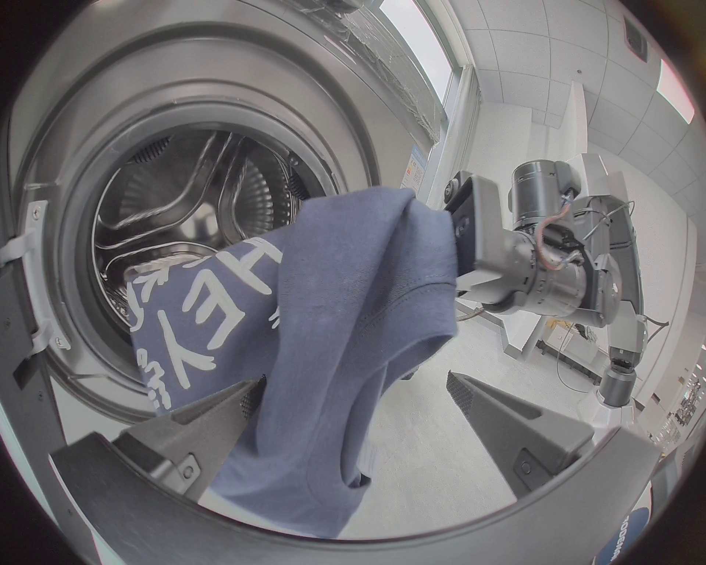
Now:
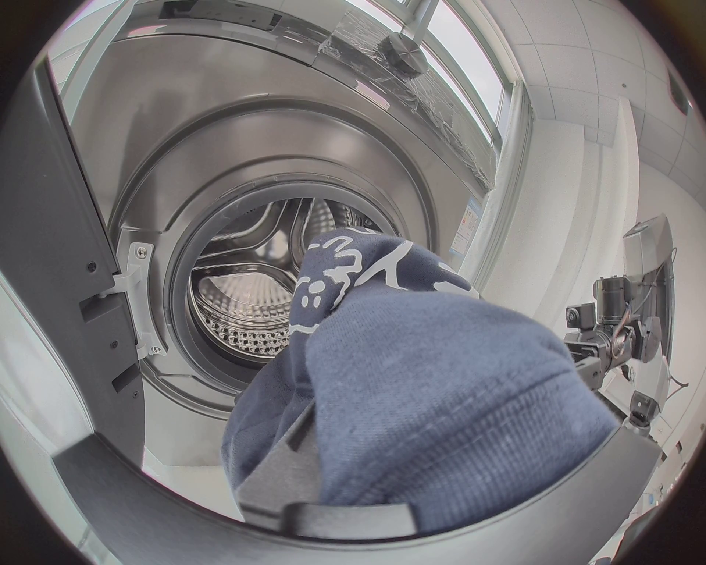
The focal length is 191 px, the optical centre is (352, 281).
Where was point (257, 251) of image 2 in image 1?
[184, 228]
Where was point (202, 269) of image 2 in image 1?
[126, 255]
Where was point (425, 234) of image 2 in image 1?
[365, 180]
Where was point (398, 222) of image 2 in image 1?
[330, 159]
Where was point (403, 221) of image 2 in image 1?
[336, 160]
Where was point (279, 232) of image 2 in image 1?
[206, 204]
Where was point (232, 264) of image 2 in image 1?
[158, 246]
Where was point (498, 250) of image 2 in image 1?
hidden
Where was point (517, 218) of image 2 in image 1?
hidden
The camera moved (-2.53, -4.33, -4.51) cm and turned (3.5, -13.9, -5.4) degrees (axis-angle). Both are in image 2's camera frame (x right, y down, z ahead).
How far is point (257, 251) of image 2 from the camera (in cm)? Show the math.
In image 1: (184, 228)
Lens distortion: too large to triangulate
Depth by eye ≈ 43.6 cm
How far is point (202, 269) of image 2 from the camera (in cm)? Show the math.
In image 1: (126, 255)
Lens distortion: too large to triangulate
Depth by eye ≈ 39.3 cm
